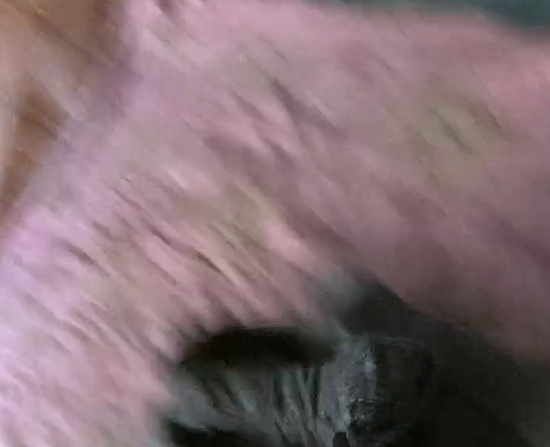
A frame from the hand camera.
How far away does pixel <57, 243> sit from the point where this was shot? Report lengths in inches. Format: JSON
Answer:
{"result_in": 19.2}
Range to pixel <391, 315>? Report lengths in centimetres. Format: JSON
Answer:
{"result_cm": 23.8}
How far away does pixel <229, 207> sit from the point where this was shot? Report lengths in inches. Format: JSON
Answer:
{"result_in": 13.8}
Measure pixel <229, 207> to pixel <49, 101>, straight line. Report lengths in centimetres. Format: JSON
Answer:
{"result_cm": 32.6}
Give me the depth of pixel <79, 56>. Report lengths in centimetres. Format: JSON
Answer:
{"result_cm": 57.2}
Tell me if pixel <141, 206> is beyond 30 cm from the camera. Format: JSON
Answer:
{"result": true}
